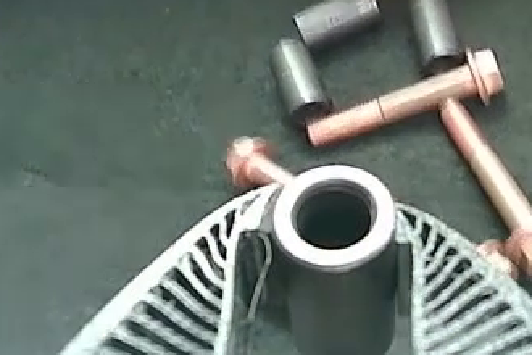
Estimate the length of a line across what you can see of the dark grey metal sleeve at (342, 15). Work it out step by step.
Real span ≈ 3.6 cm
Opposite edges: (299, 35), (376, 0)
Apparent span = √((376 − 299)² + (35 − 0)²) = 85 px
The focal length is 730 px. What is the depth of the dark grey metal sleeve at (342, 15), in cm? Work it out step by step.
Depth = focal length × real span / apparent span = 730 × 3.6 / 85 = 30.9 cm
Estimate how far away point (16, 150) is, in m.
0.336
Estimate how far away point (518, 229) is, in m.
0.229
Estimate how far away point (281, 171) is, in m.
0.272
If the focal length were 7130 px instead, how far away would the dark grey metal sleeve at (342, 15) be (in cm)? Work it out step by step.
Depth = focal length × real span / apparent span = 7130 × 3.6 / 85 = 302.0 cm
